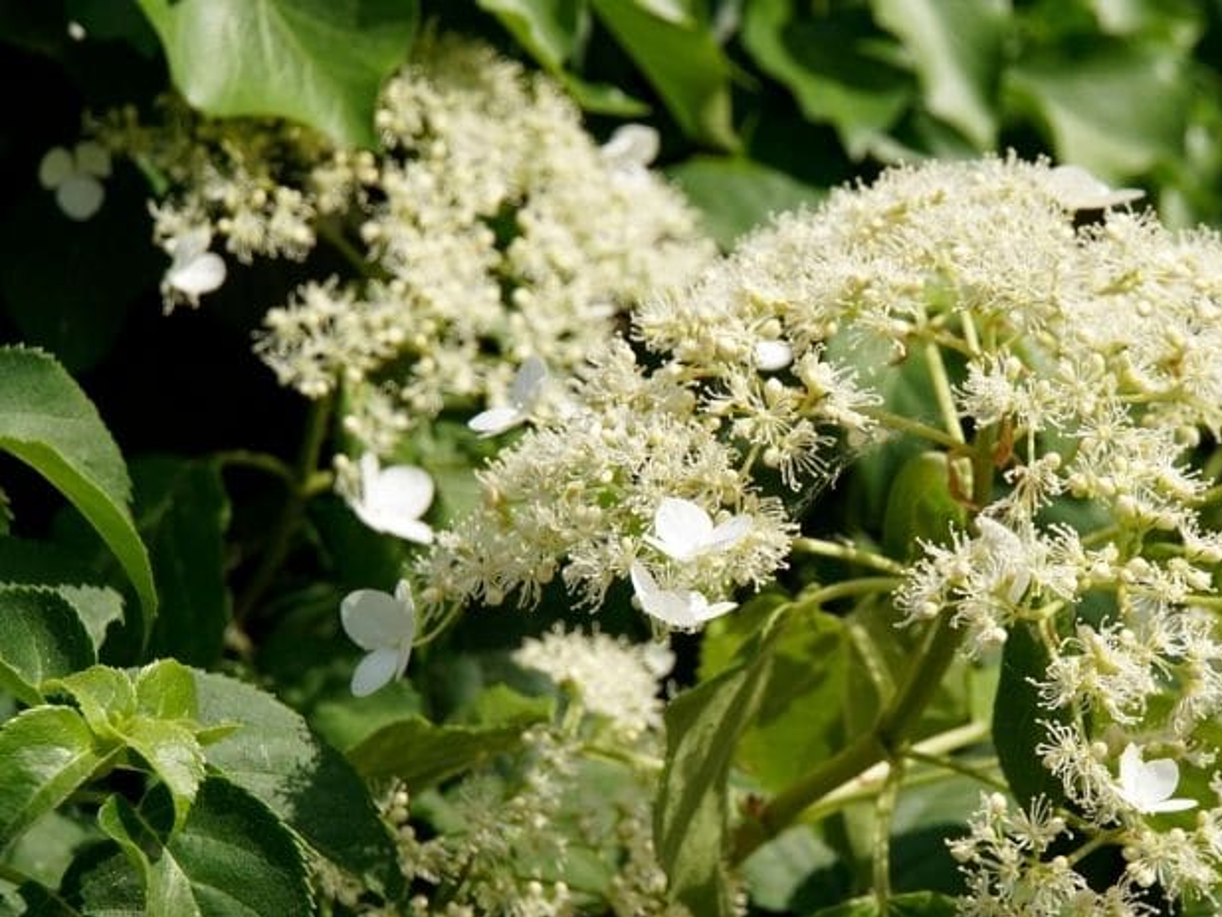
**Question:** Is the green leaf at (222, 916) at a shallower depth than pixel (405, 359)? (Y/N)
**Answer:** Y

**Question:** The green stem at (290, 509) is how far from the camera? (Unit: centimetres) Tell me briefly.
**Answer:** That's 70.3cm.

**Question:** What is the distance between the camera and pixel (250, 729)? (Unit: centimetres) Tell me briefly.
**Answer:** 56.0cm or so.

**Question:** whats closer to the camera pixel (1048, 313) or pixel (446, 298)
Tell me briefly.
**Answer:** Pixel (1048, 313) is nearer.

